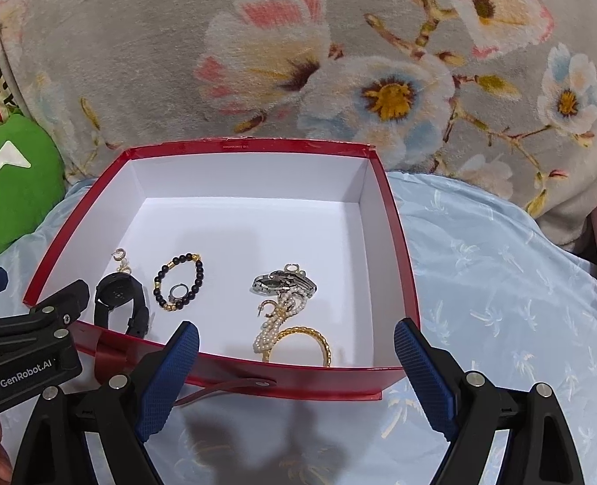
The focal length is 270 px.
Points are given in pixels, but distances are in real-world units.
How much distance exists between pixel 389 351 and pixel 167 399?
171 millimetres

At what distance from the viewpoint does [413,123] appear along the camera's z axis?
33.3 centimetres

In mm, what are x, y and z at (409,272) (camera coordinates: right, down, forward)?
(78, 21, 180)

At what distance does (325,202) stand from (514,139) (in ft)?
1.067

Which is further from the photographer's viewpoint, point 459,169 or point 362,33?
point 459,169

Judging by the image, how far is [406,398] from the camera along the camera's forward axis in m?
0.201

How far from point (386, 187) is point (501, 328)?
0.736 ft

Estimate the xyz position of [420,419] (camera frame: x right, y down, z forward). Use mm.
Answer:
(107, 153, 184)

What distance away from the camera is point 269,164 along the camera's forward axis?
0.320 metres

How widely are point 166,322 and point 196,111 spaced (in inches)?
11.53

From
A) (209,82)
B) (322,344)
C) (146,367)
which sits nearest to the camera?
(146,367)

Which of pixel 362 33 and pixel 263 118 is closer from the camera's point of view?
pixel 362 33

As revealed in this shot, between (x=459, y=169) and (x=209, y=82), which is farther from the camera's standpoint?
(x=459, y=169)

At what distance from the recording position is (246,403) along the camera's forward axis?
0.196m

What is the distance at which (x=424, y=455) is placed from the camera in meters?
0.157

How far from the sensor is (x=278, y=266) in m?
0.289

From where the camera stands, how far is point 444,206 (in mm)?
352

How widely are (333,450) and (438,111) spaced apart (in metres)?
0.410

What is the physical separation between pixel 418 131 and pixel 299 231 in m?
0.228

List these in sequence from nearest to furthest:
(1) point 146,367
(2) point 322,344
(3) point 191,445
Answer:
(1) point 146,367 < (3) point 191,445 < (2) point 322,344

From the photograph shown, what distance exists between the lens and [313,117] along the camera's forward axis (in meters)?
0.352

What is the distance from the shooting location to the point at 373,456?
162mm

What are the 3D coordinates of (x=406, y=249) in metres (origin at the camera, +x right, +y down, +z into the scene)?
(0.080, 0.005, 0.192)
